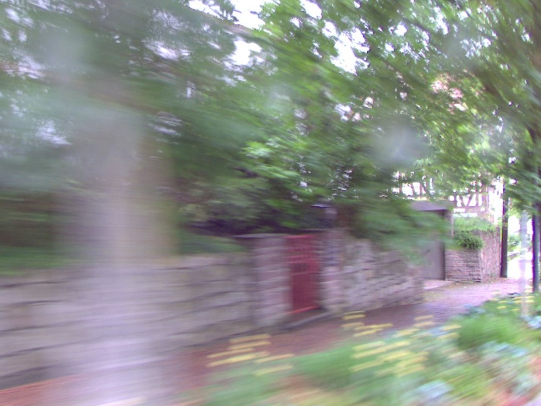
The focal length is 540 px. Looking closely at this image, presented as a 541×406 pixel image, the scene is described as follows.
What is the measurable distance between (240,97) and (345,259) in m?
8.18

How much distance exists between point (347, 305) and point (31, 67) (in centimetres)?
941

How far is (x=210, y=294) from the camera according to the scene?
25.0 ft

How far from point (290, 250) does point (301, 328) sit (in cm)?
220

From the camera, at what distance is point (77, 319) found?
5695 mm

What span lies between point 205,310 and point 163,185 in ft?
6.07

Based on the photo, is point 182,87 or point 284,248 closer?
point 182,87

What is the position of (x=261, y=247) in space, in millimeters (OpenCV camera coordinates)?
(-149, 668, 8480)

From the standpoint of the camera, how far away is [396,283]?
12.9 m

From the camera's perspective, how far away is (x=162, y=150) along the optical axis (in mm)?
6487

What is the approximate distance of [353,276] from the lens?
1106 centimetres

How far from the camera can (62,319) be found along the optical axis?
18.1 feet

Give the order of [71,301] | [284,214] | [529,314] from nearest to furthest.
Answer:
[71,301] → [529,314] → [284,214]

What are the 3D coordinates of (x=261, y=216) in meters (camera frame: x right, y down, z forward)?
(-0.20, 0.26, 11.25)

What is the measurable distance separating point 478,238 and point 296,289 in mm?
13036

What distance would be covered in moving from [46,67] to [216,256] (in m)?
6.36

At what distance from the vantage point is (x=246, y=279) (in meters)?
8.27

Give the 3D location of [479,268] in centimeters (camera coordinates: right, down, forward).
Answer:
(733, 231, 2073)

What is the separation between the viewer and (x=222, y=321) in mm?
7661

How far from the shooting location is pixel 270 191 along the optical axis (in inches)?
456

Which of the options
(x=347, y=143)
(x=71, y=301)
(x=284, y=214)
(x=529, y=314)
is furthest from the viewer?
(x=284, y=214)

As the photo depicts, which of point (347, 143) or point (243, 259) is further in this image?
point (347, 143)

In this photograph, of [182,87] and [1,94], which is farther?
[182,87]
